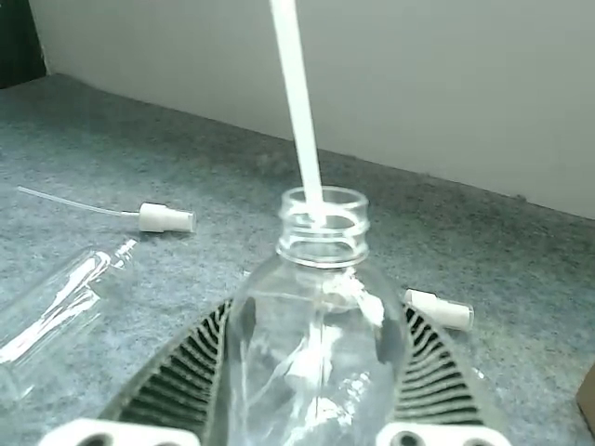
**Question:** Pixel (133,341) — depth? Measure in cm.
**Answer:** Around 24.9 cm

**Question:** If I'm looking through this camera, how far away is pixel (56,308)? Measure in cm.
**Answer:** Around 26.7 cm

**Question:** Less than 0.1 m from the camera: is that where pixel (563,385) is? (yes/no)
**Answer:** No

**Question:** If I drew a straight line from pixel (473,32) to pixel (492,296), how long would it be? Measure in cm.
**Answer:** Around 22.9 cm

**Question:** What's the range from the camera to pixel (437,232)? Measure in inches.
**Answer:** Around 14.2 in

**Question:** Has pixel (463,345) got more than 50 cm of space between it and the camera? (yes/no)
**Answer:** No

